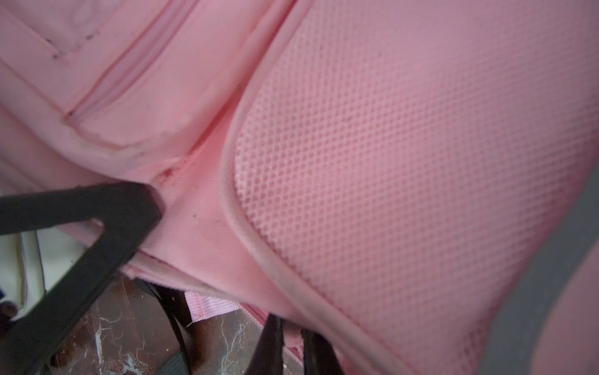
From the current fingertip position, the pink backpack at pixel column 362, row 149 is reached by moving two centimetres to the right, seven centimetres up and zero centimetres forward.
